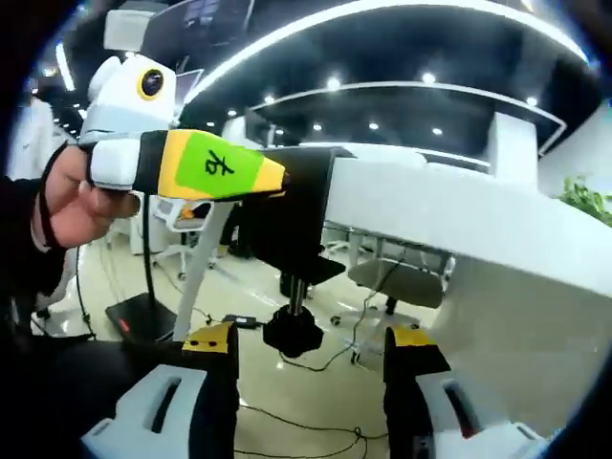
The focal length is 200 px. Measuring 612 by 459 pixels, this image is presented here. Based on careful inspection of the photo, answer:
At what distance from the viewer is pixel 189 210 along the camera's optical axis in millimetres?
1375

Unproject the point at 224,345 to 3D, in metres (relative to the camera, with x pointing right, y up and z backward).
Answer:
(-0.042, -0.053, -0.075)

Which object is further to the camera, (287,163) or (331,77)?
(331,77)

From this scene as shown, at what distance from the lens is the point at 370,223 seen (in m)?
0.063

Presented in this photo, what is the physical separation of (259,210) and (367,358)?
1.054 metres

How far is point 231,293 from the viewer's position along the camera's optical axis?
130.2cm

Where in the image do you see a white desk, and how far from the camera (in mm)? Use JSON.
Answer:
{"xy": [449, 206], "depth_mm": 49}

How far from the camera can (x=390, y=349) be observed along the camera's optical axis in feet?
0.250

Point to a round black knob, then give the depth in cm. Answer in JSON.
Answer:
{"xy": [291, 335], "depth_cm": 10.5}

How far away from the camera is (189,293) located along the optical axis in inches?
23.46

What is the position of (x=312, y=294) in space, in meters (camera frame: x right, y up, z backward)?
(-0.023, -0.500, -1.537)

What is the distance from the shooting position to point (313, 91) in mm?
3163

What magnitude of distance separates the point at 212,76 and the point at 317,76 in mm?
1827

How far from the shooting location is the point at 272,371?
0.700 meters

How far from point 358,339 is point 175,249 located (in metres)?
1.545

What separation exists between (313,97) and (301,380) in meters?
4.244

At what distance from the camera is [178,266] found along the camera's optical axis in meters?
1.419

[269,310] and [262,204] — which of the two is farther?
[269,310]

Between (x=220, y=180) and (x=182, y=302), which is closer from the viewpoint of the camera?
(x=220, y=180)

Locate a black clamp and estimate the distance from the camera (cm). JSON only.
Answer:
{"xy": [292, 225], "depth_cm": 7.7}
